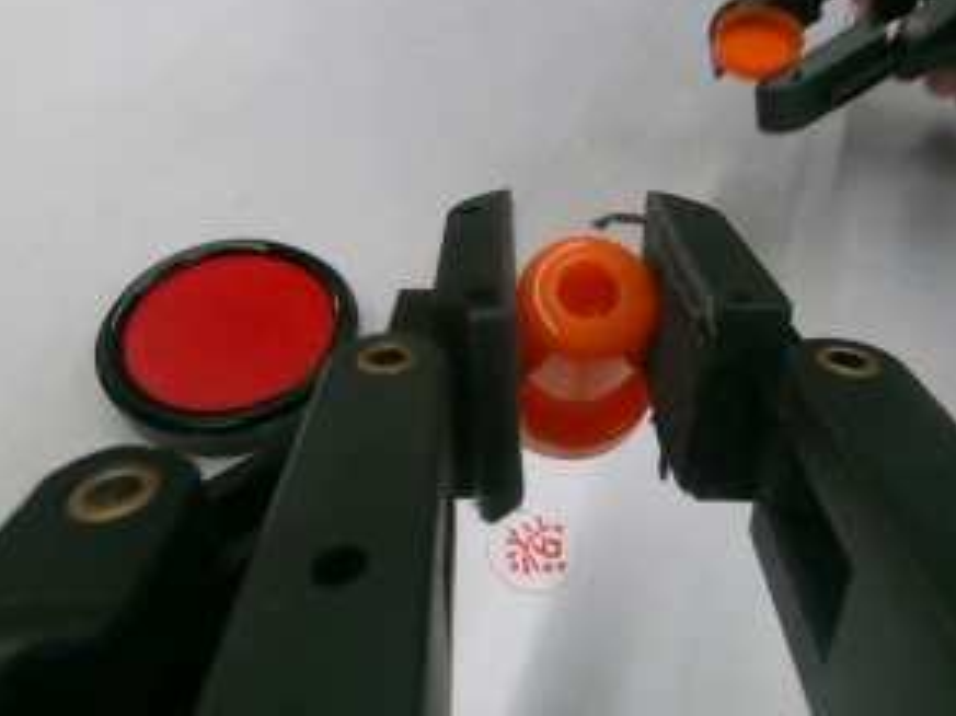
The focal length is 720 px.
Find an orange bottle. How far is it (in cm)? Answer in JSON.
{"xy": [589, 297], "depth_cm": 9.8}
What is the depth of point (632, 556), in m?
0.181
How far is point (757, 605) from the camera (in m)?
0.176
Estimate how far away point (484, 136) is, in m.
0.286
